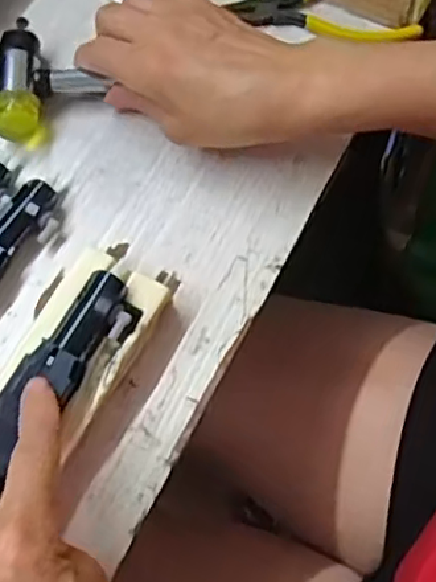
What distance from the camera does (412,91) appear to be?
1.091 feet

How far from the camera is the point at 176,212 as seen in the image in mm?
379

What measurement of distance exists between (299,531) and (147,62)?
1.023 feet

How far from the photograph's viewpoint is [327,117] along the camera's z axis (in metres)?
0.34

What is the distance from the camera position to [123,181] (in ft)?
1.25

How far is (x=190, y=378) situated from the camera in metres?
0.35

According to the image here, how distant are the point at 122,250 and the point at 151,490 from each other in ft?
0.36

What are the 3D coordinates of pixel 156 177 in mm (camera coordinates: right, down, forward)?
(-32, -59, 384)

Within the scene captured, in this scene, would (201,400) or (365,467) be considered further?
(365,467)

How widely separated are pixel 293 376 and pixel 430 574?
142mm

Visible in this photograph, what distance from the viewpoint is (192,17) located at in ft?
1.13

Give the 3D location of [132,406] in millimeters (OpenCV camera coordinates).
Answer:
(-39, 51, 347)

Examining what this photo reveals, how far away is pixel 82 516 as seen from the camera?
1.084ft

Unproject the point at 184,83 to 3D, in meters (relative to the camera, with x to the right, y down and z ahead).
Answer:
(-0.016, -0.096, 0.336)

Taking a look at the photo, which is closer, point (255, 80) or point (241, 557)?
point (255, 80)

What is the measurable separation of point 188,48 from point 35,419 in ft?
0.58

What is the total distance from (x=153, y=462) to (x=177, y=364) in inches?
1.73

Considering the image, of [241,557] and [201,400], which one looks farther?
[241,557]

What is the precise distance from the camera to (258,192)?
1.245ft

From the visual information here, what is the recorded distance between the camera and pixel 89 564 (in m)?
0.27

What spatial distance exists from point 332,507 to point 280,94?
0.854ft
